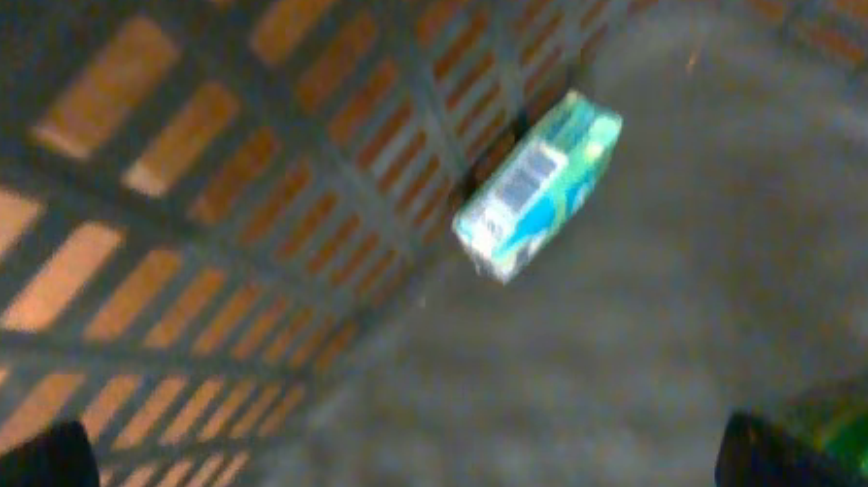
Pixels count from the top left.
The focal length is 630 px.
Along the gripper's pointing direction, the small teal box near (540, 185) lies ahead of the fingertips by 15 cm.
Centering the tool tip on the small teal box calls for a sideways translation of 5 cm to the right.
